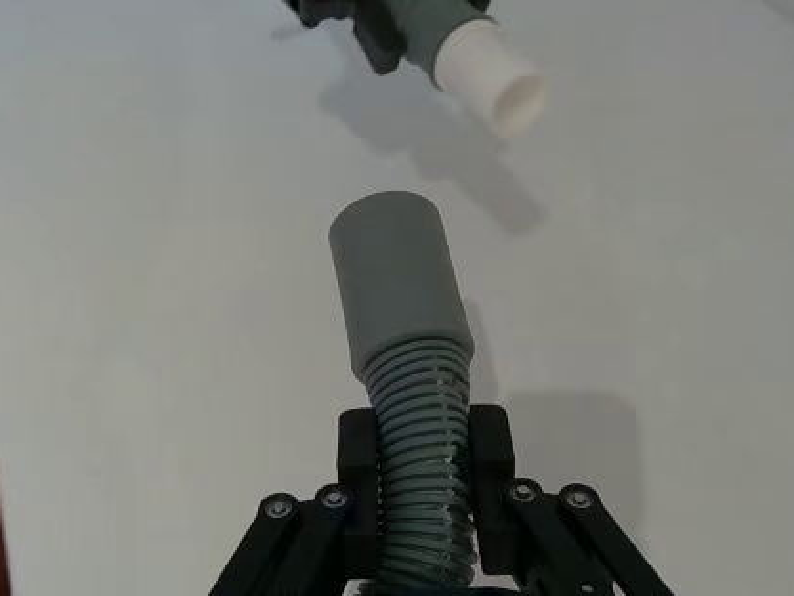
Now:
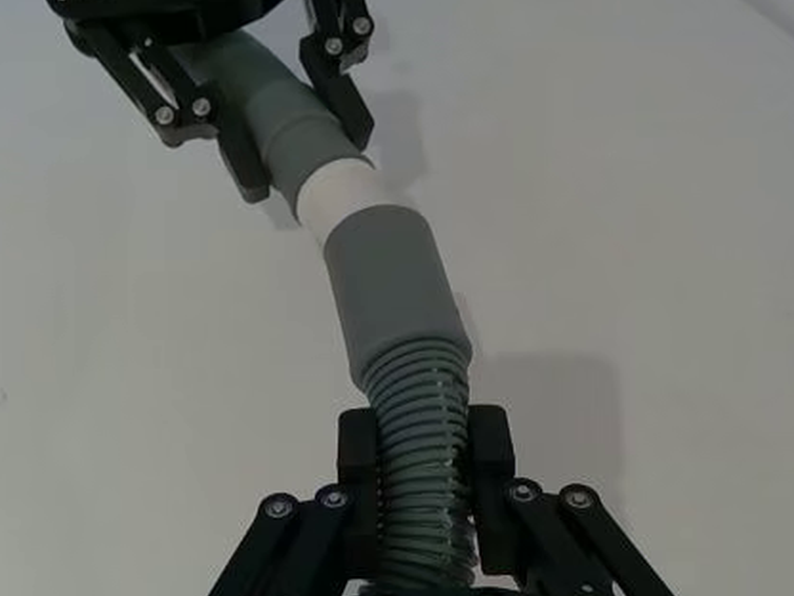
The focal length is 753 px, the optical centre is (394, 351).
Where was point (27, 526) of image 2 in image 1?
[51, 488]
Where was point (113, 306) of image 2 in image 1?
[141, 290]
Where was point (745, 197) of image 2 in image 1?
[746, 207]
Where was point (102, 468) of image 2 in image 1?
[124, 438]
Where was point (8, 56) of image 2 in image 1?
[50, 62]
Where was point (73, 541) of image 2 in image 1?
[95, 503]
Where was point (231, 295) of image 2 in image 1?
[254, 283]
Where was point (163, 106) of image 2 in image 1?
moved
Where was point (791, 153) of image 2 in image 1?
[790, 168]
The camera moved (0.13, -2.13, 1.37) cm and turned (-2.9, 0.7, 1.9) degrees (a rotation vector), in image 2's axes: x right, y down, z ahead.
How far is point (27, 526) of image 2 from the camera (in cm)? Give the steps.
Match in image 1: (51, 488)
Lens distortion: small
Without the rotation = (51, 488) rotated by (2.9, -0.7, -1.9) degrees = (47, 461)
Disparity in y = 461 − 526 = -65 px
Pixels from centre = 461 − 351 = 110 px
Depth = (focal length × move down − pixels from centre × move ahead) ÷ disparity = (753 × (-2.13) − 110 × 1.37) ÷ (-65) = (-1603.89 − 150.7) ÷ (-65) = -1754.59 ÷ (-65) = 27.0 cm
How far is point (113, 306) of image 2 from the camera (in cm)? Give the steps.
Match in image 1: (141, 290)
Lens distortion: small
Without the rotation = (141, 290) rotated by (2.9, -0.7, -1.9) degrees = (127, 260)
Disparity in y = 260 − 306 = -46 px
Pixels from centre = 260 − 351 = -91 px
Depth = (focal length × move down − pixels from centre × move ahead) ÷ disparity = (753 × (-2.13) − (-91) × 1.37) ÷ (-46) = (-1603.89 − (-124.67)) ÷ (-46) = -1479.22 ÷ (-46) = 32.2 cm
